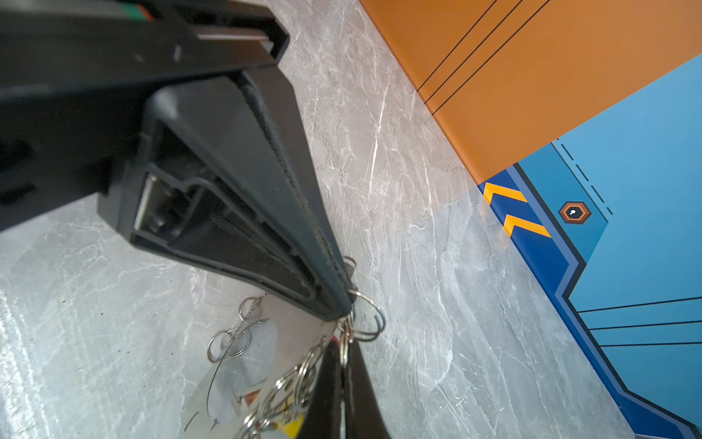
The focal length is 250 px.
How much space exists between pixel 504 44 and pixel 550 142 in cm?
20.7

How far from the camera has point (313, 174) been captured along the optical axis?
0.278 ft

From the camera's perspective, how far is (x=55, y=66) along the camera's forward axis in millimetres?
38

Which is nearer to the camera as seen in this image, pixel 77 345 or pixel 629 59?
pixel 77 345

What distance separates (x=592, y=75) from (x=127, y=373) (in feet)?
2.344

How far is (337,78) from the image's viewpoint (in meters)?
0.462

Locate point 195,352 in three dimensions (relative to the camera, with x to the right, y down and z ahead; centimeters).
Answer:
(-12.3, 11.0, 20.6)

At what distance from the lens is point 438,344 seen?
0.332 metres

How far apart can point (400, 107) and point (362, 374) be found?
21.32 inches

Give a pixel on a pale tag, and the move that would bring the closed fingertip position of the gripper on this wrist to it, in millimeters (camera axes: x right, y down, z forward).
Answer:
(247,360), offset (-83, 72, 122)

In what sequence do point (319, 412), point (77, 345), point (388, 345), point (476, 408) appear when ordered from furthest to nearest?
point (476, 408) → point (388, 345) → point (77, 345) → point (319, 412)

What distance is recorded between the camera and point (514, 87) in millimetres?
500

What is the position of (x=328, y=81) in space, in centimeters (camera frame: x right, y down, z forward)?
(-2.5, -22.2, 44.6)

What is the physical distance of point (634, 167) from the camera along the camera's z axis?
1.365 ft

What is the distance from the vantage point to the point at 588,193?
1.532 feet

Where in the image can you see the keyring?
(370, 319)

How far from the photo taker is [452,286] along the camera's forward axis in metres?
0.391

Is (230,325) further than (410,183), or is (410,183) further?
(410,183)
